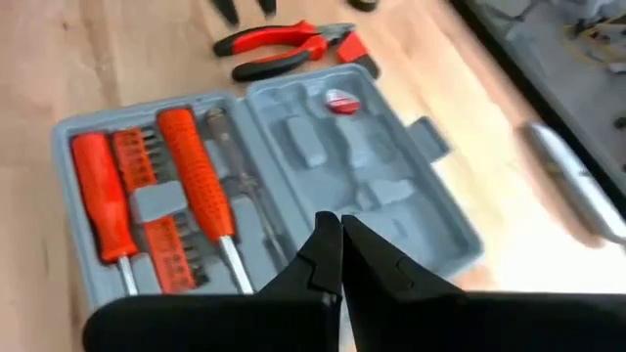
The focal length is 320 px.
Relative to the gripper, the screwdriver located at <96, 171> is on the left.
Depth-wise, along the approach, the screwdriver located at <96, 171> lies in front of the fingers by 9.3 cm.
